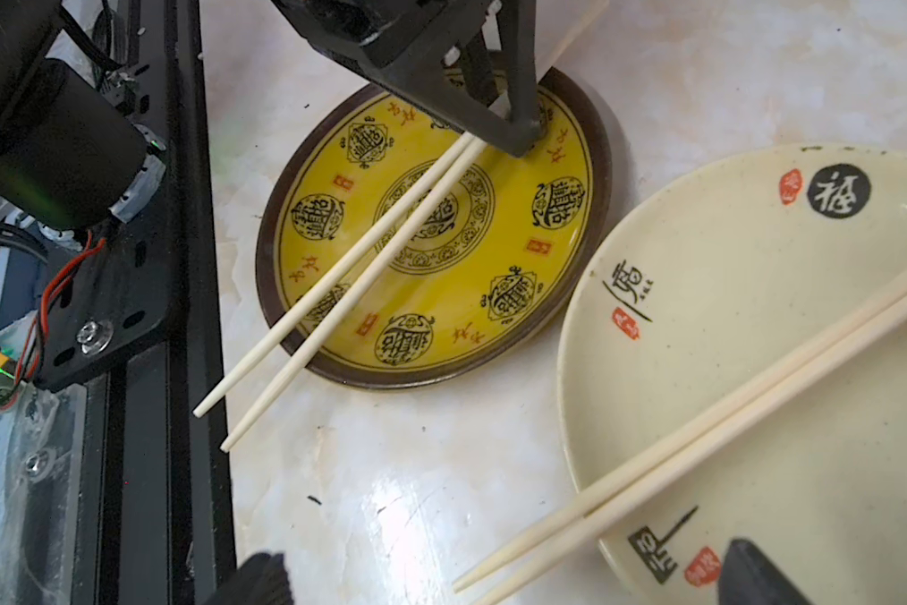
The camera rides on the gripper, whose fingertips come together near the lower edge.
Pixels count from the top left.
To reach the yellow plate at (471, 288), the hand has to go left.
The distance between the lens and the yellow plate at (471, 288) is 23 cm.
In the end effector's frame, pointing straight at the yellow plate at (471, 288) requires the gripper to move down.
